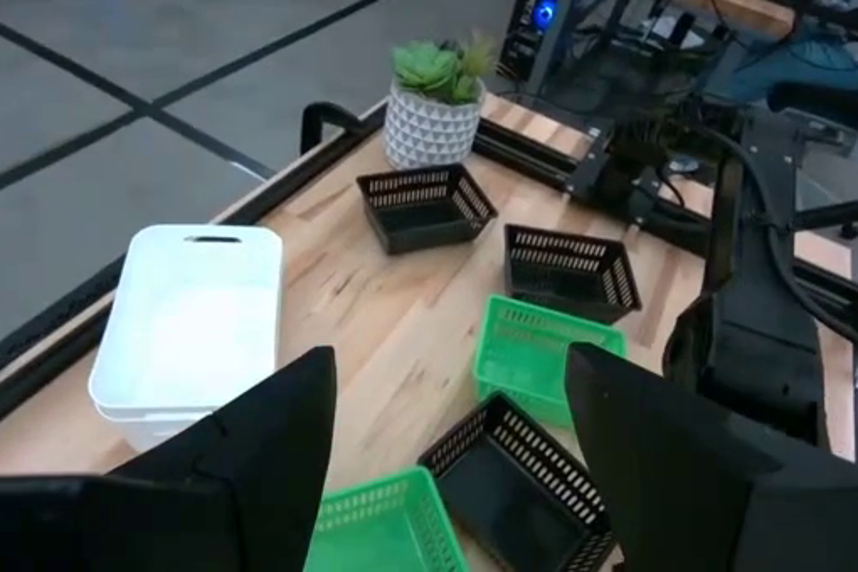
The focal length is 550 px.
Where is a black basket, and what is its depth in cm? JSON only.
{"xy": [520, 495], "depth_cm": 50.5}
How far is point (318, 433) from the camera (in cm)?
9.1
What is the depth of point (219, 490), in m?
0.056
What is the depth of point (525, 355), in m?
0.613
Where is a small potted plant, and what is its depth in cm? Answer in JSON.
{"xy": [438, 86], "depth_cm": 72.3}
